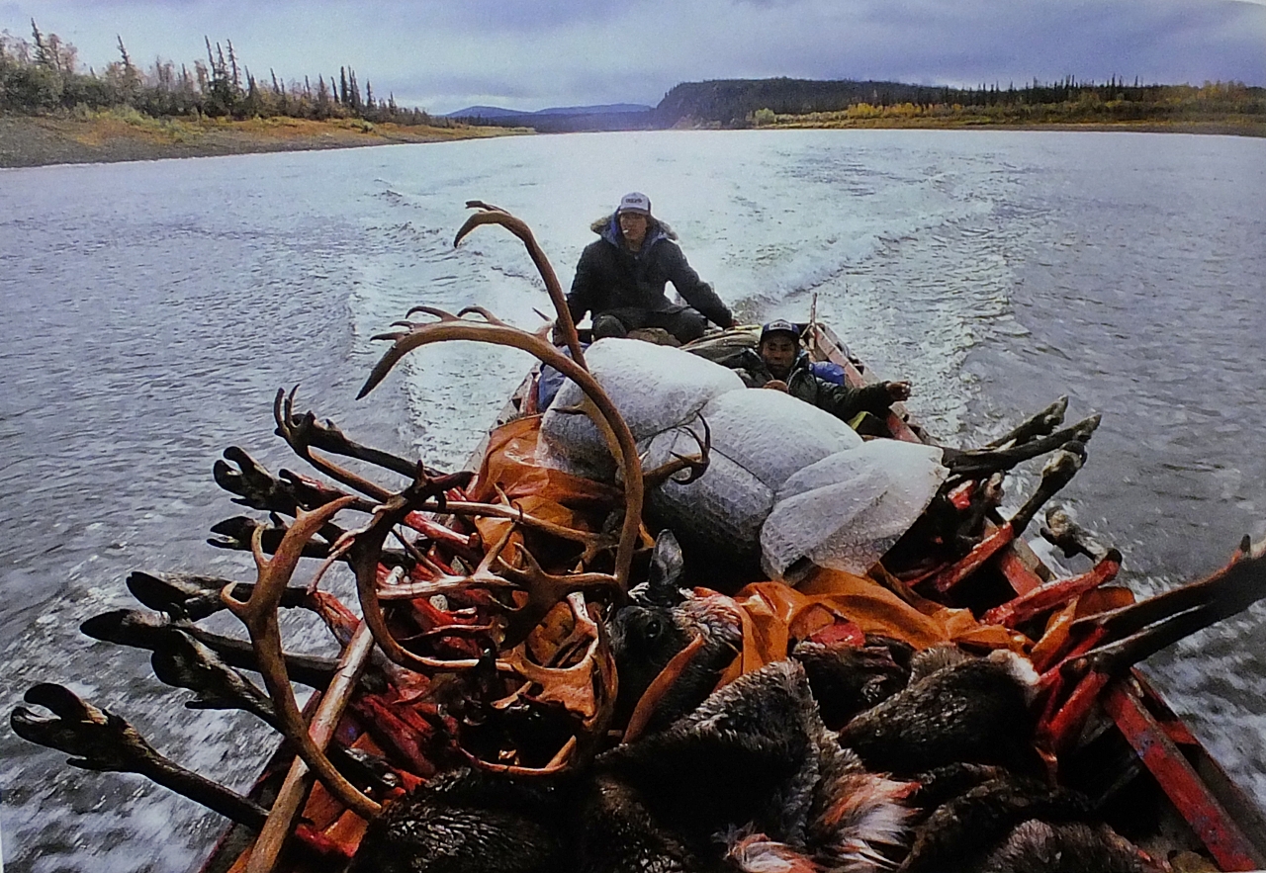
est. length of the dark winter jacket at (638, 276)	0.71 meters
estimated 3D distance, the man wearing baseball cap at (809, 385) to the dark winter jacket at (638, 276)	1.18 meters
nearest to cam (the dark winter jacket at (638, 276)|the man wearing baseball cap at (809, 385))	the man wearing baseball cap
